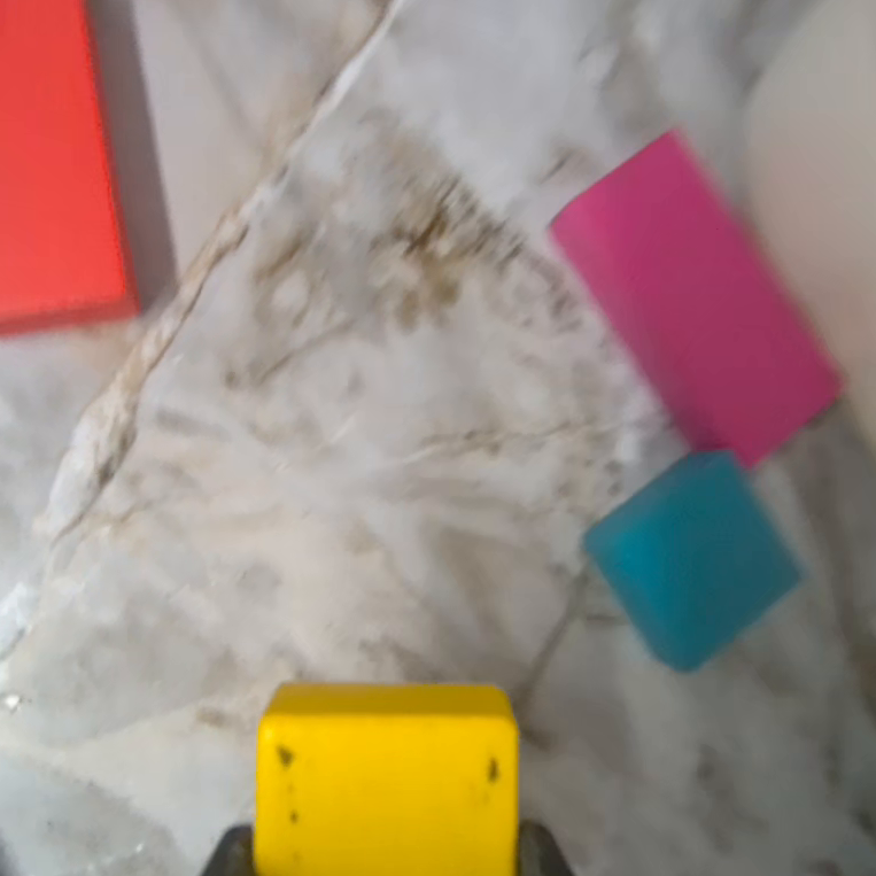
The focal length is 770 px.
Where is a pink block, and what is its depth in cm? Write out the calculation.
Pixel: (713, 328)
Edge pixels: (610, 175), (787, 439)
Span in pixels = √((787 − 610)² + (439 − 175)²) = 318 px
Physical span ≈ 5.9 cm
Distance = focal length × physical span / span in pixels = 770 × 5.9 / 318 = 14.3 cm
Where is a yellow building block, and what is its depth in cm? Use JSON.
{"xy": [384, 840], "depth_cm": 8.2}
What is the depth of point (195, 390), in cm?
15.1
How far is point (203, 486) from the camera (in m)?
0.149
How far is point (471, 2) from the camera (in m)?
0.165
